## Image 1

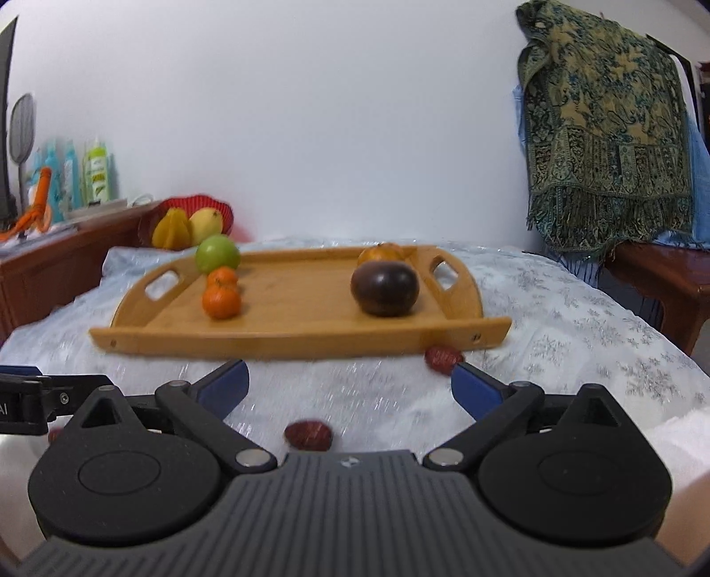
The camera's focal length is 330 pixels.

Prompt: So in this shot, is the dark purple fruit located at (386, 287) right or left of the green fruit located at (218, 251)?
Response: Right.

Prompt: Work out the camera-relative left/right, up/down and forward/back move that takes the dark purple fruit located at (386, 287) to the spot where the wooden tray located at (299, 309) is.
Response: 8.1 cm left, then 2.2 cm down, then 3.9 cm forward.

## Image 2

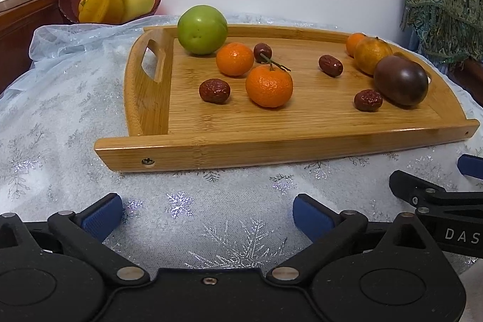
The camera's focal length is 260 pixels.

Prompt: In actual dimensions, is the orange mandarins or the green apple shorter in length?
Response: The orange mandarins.

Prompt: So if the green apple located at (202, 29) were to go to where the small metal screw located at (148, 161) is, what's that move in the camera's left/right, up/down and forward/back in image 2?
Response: 3.0 cm left, then 12.9 cm down, then 11.1 cm back.

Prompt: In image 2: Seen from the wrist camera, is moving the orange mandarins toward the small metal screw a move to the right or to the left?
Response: Left.

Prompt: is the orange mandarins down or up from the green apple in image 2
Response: Down.

